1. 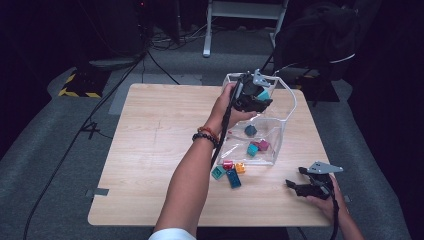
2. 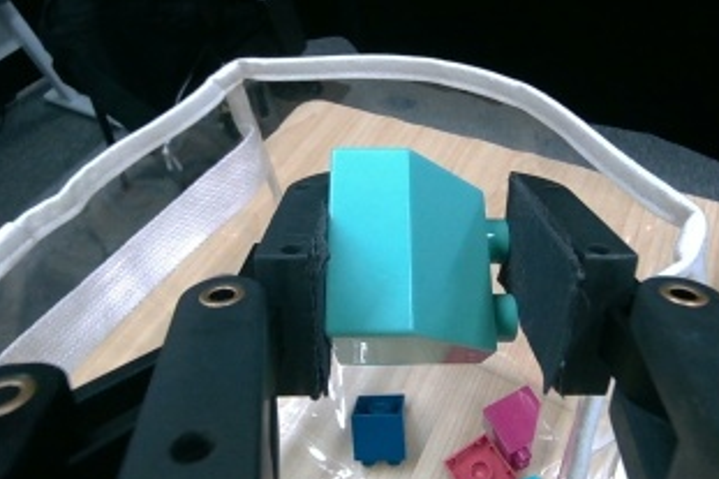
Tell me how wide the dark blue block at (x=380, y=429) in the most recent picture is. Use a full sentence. The width across the dark blue block at (x=380, y=429) in the most recent picture works out to 3.1 cm.
